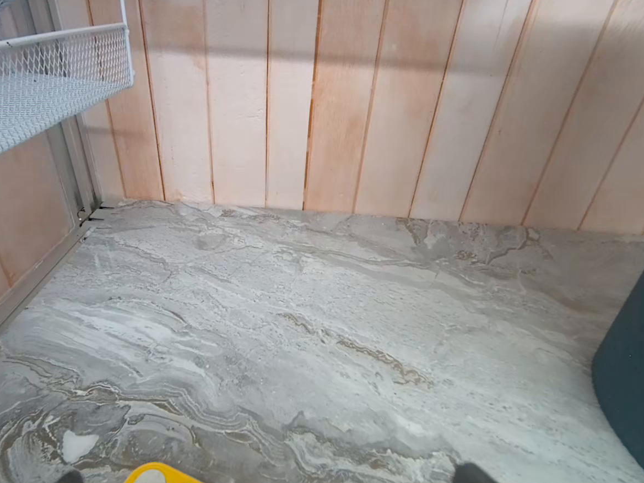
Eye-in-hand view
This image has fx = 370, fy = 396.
Q: Out of the spot at pixel (416, 152) and the spot at pixel (496, 371), which one is the farther away?
A: The spot at pixel (416, 152).
Q: Out of the spot at pixel (406, 133) and the spot at pixel (466, 352), which one is the farther away?
A: The spot at pixel (406, 133).
Q: Out of the spot at pixel (355, 343) and the spot at pixel (480, 133), which one is the farther away?
A: The spot at pixel (480, 133).
Q: Find the depth of the spot at pixel (523, 238).
A: Roughly 45.4 centimetres.
Q: The spot at pixel (466, 352) to the spot at pixel (480, 133), how far?
A: Roughly 26.6 centimetres.
